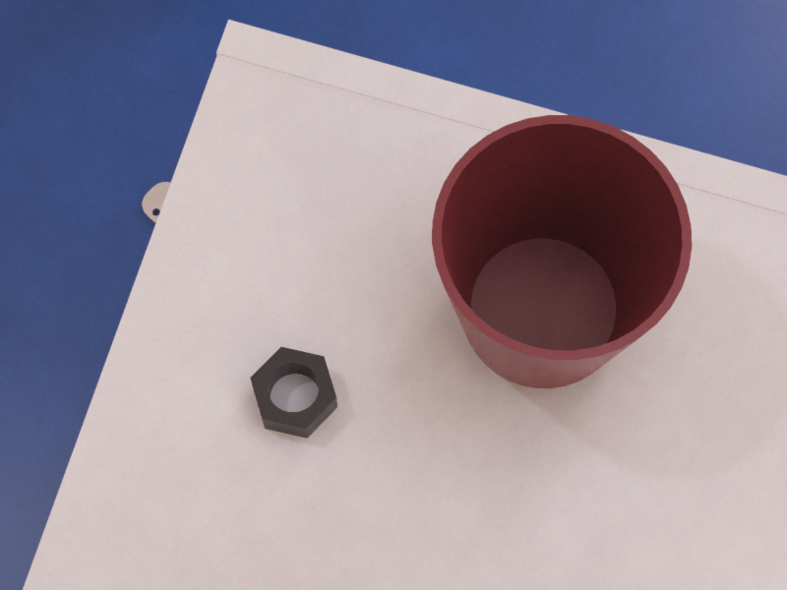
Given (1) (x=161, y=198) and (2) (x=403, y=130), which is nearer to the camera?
(2) (x=403, y=130)

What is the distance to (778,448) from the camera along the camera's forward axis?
64.9 centimetres

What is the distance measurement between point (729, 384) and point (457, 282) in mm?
104

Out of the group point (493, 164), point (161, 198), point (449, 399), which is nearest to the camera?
point (493, 164)

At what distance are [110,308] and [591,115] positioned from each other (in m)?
0.262

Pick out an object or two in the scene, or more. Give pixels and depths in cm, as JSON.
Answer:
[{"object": "nut", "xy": [283, 368], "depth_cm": 64.7}]

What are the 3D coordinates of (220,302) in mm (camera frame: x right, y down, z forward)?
(-59, 3, 664)

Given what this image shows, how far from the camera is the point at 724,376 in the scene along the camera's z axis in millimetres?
656

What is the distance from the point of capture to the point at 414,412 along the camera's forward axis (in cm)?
65.2

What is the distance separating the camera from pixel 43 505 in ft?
3.025

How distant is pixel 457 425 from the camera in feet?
2.136

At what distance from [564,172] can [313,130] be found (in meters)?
0.103

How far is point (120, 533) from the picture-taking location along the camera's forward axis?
64.0cm

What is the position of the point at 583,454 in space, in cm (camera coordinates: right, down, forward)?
(6.4, 5.4, 64.8)

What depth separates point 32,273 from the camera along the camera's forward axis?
3.141 ft

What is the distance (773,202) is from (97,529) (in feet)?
0.848

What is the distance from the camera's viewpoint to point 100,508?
2.106ft

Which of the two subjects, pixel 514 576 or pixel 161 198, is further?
pixel 161 198
